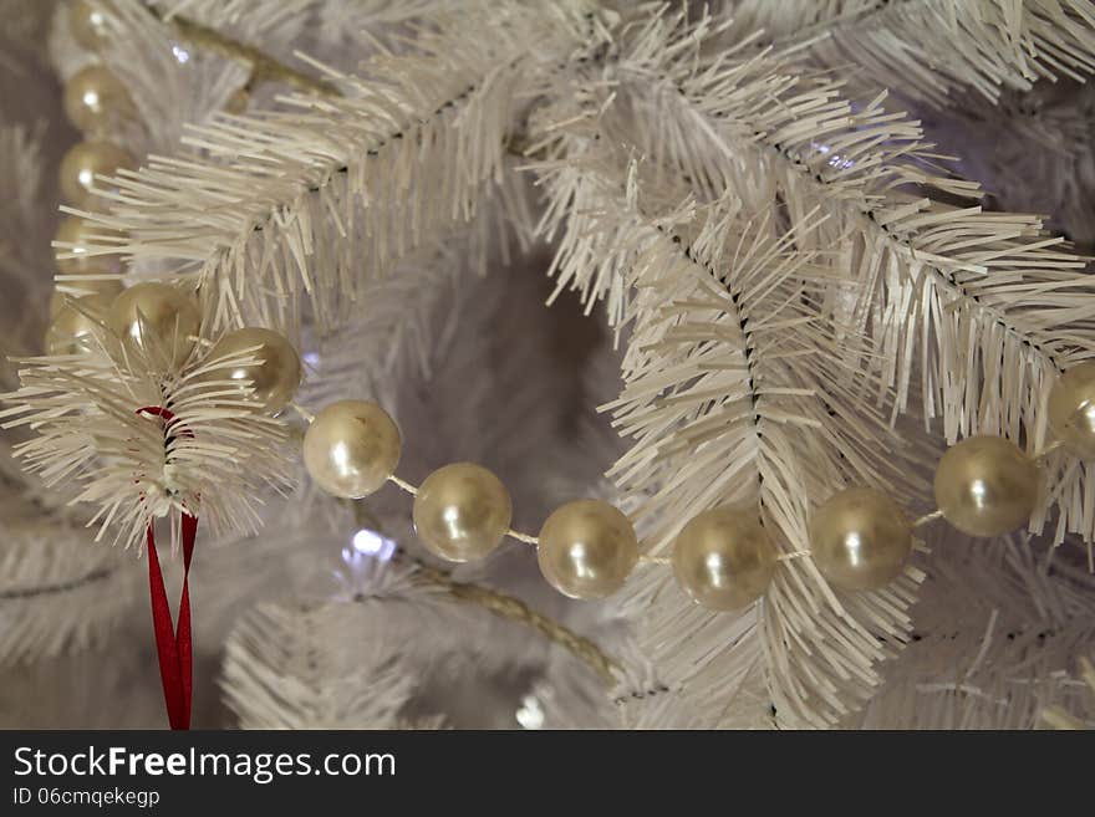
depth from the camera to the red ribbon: 164 mm
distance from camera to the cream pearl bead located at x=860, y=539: 146 mm
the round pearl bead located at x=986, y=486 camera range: 148 mm
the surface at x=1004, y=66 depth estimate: 175 mm
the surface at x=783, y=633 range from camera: 153 mm
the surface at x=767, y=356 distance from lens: 153 mm
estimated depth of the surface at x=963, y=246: 161 mm
